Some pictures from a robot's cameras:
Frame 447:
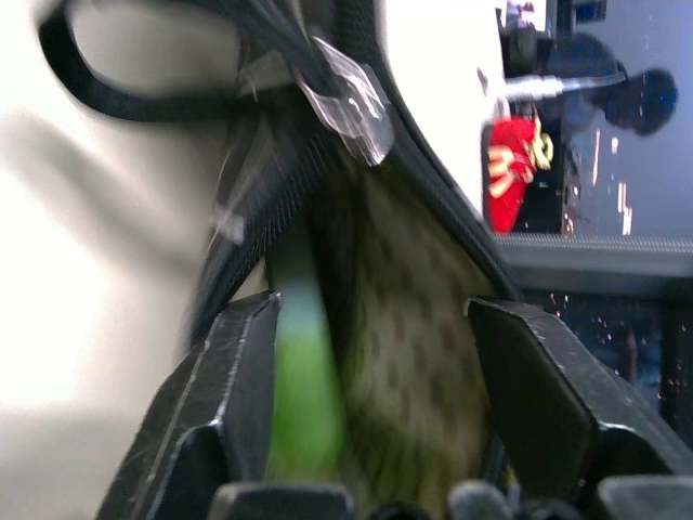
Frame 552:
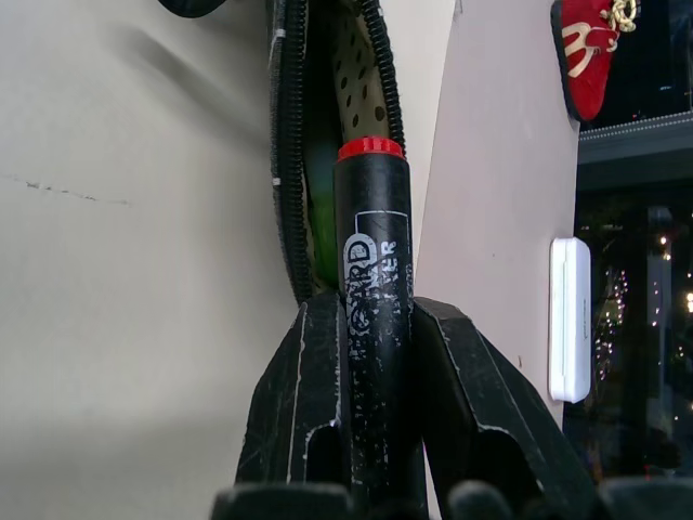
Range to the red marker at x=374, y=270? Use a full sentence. The depth of the red marker at x=374, y=270 is 0.090 metres.
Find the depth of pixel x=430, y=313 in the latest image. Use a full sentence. The range from the camera to pixel x=430, y=313 in the latest image is 0.082 metres.
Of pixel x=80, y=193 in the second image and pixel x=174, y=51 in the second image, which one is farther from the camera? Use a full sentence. Comparing how far pixel x=174, y=51 in the second image and pixel x=80, y=193 in the second image are from the camera, the farther is pixel x=174, y=51 in the second image.
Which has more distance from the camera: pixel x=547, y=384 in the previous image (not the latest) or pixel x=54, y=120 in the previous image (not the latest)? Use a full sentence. Between pixel x=54, y=120 in the previous image (not the latest) and pixel x=547, y=384 in the previous image (not the latest), the greater distance from the camera belongs to pixel x=54, y=120 in the previous image (not the latest).
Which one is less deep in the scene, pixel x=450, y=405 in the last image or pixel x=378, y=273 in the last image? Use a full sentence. Measured from the camera, the closer of pixel x=450, y=405 in the last image and pixel x=378, y=273 in the last image is pixel x=450, y=405 in the last image.
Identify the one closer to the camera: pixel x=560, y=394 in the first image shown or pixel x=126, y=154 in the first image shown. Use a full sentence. Looking at pixel x=560, y=394 in the first image shown and pixel x=126, y=154 in the first image shown, what sits nearer the lens is pixel x=560, y=394 in the first image shown.
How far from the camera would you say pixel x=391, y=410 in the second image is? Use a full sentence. Measured from the camera, pixel x=391, y=410 in the second image is 0.081 metres away.
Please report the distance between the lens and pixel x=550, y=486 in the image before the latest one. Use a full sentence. Pixel x=550, y=486 in the image before the latest one appears at a camera distance of 0.066 metres.
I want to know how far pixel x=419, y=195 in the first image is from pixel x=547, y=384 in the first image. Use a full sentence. Measured point to point, pixel x=419, y=195 in the first image and pixel x=547, y=384 in the first image are 0.048 metres apart.
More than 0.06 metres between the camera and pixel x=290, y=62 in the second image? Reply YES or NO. YES
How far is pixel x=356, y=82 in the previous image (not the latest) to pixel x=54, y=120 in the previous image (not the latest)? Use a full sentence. Going straight from pixel x=356, y=82 in the previous image (not the latest) to pixel x=54, y=120 in the previous image (not the latest) covers 0.083 metres.
